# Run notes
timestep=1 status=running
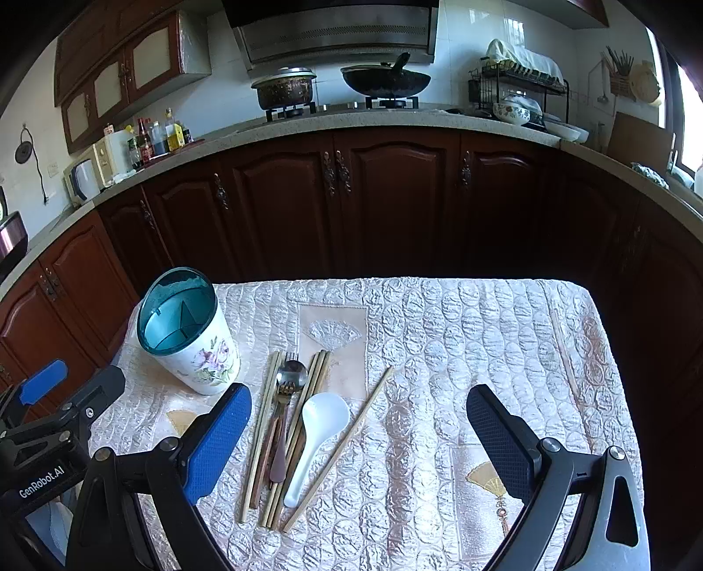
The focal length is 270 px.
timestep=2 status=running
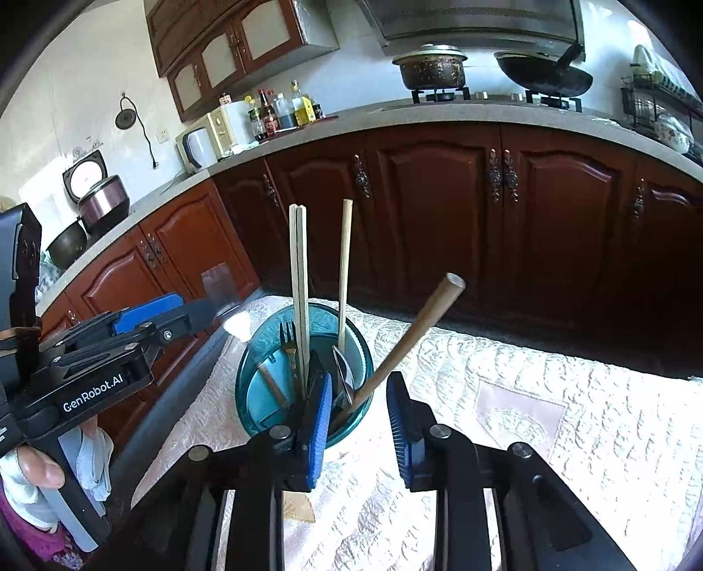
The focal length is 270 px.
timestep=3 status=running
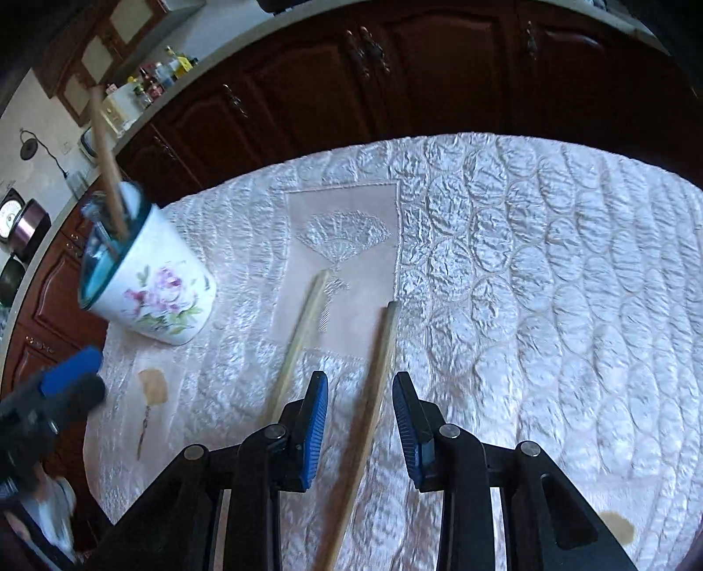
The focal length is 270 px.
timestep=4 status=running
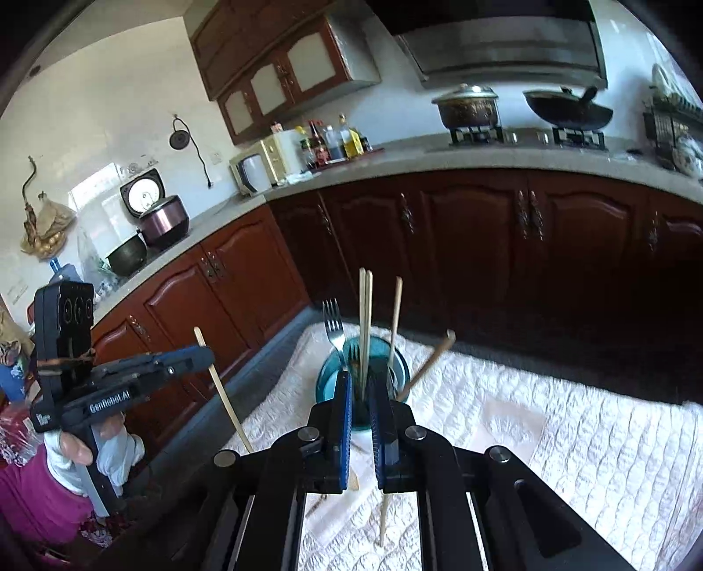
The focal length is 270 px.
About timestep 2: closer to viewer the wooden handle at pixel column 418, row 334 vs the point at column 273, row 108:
wooden handle at pixel column 418, row 334
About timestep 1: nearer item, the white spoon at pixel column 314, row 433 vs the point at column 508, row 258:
white spoon at pixel column 314, row 433
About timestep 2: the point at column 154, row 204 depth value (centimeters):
83.9
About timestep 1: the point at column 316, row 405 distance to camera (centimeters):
31.1
